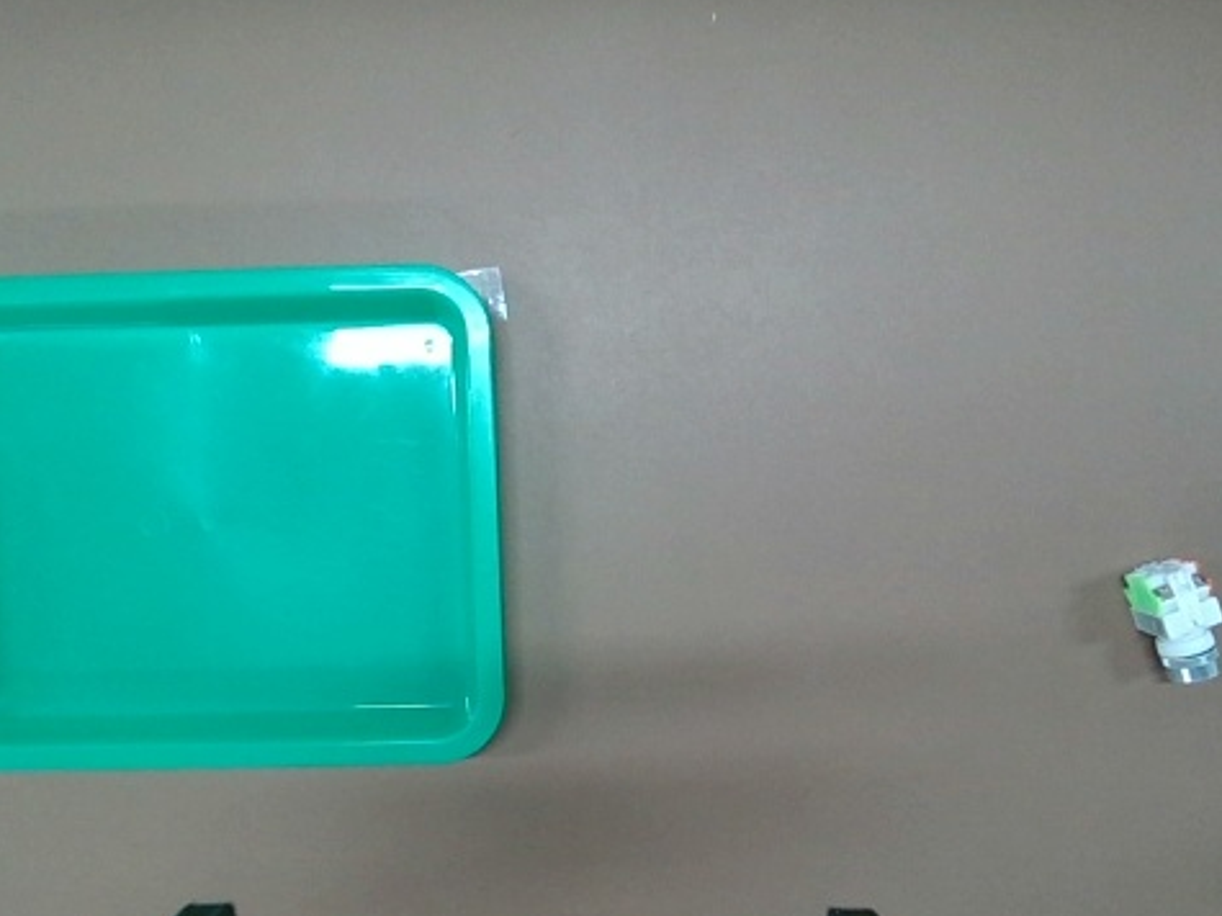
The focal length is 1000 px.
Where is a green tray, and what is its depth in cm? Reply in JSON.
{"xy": [191, 289], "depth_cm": 51.4}
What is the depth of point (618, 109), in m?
0.517
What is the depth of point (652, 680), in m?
0.559
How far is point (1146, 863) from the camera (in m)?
0.568
